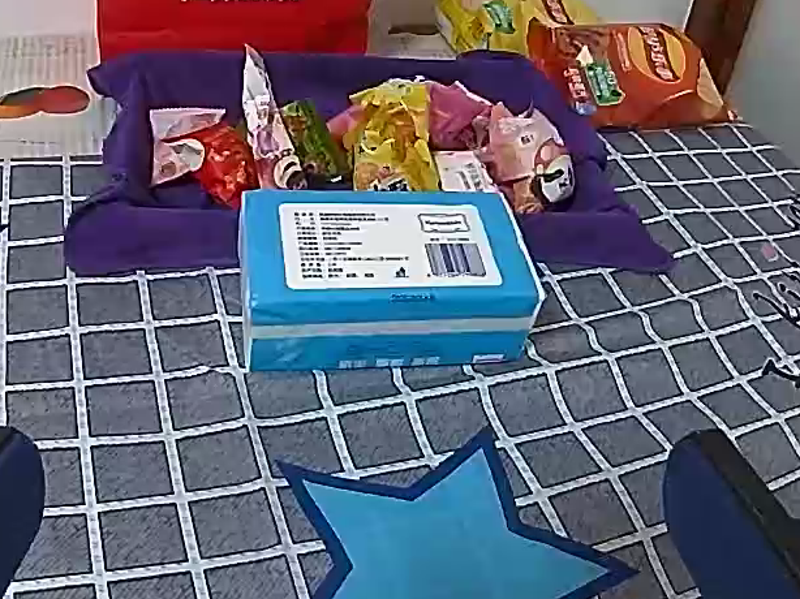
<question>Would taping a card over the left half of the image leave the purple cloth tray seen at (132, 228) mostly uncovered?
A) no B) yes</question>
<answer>A)</answer>
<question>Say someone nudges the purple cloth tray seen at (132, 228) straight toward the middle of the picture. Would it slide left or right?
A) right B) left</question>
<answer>A)</answer>
